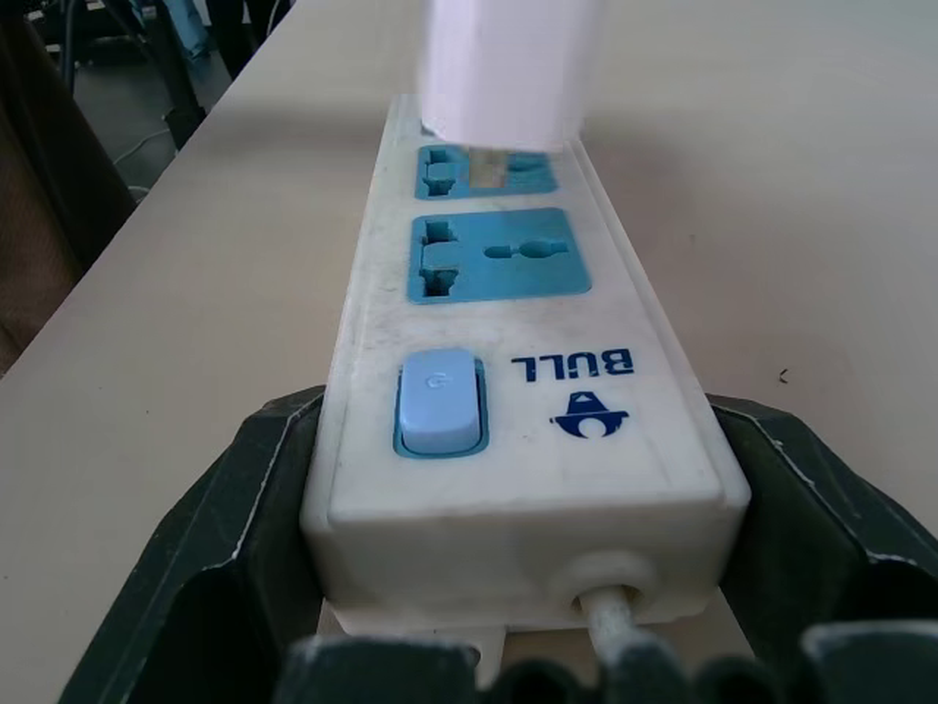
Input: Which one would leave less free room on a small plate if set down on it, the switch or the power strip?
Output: The power strip.
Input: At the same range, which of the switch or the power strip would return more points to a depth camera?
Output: The power strip.
